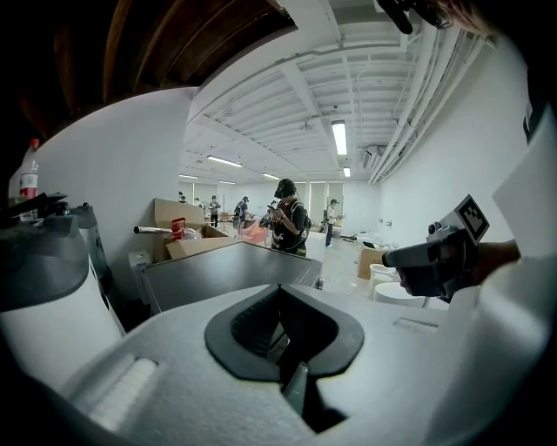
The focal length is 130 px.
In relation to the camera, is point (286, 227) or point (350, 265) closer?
point (286, 227)

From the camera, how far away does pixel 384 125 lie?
1591 millimetres

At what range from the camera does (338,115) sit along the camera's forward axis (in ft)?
4.795

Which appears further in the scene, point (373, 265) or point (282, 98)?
point (373, 265)

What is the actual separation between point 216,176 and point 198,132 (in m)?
2.354

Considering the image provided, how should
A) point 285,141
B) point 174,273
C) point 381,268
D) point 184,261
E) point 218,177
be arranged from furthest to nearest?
point 218,177
point 285,141
point 381,268
point 184,261
point 174,273

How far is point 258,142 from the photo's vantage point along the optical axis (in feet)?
9.699

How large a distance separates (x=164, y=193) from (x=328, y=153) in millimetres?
3685

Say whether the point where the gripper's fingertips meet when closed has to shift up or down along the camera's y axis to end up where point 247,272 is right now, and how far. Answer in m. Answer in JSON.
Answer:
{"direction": "down", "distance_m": 0.143}

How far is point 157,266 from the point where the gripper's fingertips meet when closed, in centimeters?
59.3

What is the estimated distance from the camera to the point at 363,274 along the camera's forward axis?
7.731 ft

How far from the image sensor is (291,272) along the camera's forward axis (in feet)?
1.634

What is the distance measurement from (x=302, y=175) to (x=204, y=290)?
4968mm

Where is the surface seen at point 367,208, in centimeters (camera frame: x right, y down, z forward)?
(321.4, -43.2, 414.7)

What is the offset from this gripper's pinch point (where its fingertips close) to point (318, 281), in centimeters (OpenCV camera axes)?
(16.1, 19.5, 38.4)

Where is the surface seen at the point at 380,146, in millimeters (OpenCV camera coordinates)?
(2338, -1676, 2292)

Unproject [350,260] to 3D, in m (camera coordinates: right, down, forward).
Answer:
(2.016, 1.087, 3.294)

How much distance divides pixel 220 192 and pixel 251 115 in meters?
3.639

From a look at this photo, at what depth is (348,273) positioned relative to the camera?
2617mm

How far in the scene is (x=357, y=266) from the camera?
9.578ft

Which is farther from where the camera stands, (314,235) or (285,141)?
(314,235)

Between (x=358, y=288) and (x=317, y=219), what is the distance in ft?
9.910

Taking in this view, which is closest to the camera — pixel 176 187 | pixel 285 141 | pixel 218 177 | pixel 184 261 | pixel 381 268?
pixel 184 261

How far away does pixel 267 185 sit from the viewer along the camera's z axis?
15.607 ft

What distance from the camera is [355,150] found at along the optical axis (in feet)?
8.746

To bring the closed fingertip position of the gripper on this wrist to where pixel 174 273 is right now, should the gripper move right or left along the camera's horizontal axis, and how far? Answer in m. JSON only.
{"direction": "left", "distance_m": 0.381}

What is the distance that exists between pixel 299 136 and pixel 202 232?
8.676 ft
